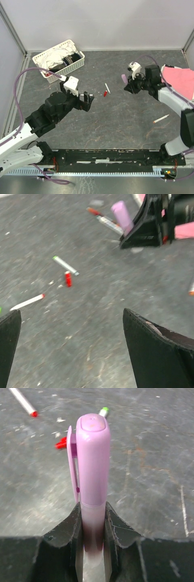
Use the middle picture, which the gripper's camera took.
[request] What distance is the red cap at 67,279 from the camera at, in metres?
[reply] 0.429 m
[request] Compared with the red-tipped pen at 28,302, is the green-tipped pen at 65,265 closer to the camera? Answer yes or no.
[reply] no
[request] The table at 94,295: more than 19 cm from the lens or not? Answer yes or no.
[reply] yes
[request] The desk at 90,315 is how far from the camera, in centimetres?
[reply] 41.4 cm
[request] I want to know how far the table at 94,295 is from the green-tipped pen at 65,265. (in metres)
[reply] 0.108 m
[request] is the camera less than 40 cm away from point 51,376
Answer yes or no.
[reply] yes
